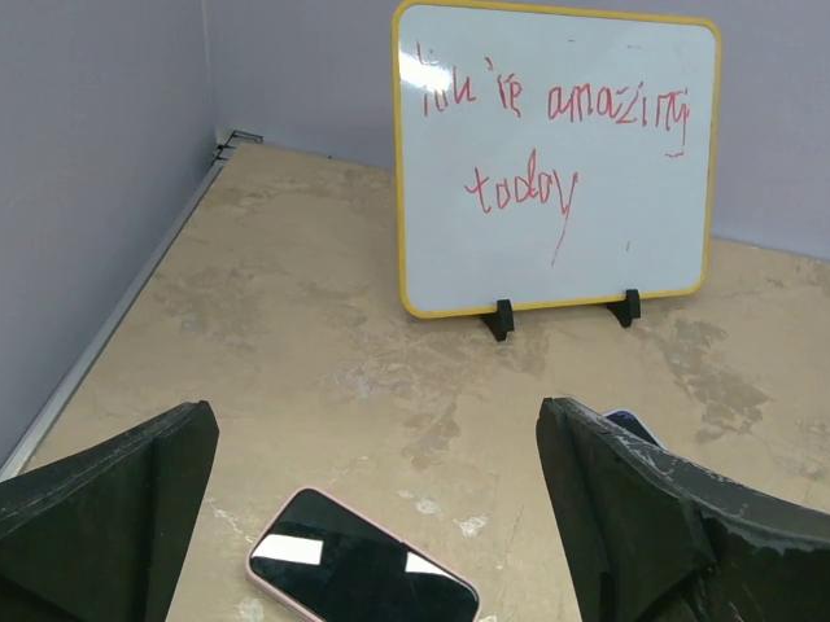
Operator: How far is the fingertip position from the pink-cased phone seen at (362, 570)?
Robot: About 0.263 metres straight-line.
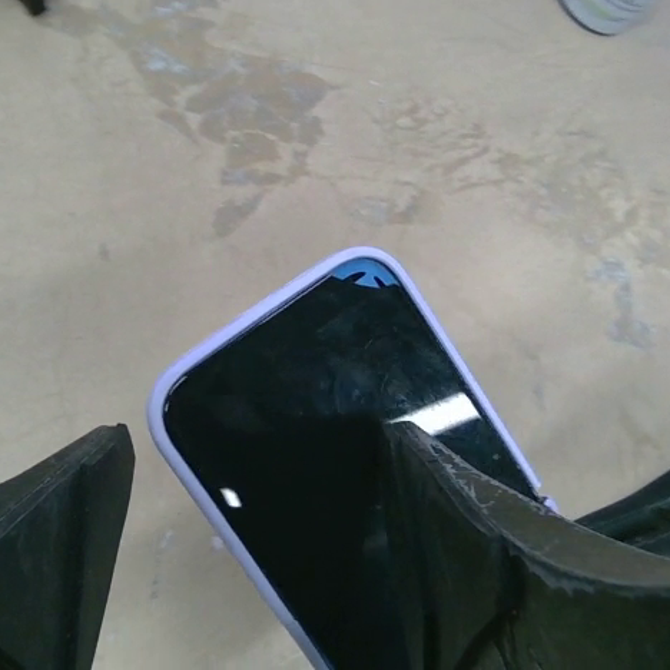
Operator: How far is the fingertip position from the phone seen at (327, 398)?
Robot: About 0.019 metres straight-line.
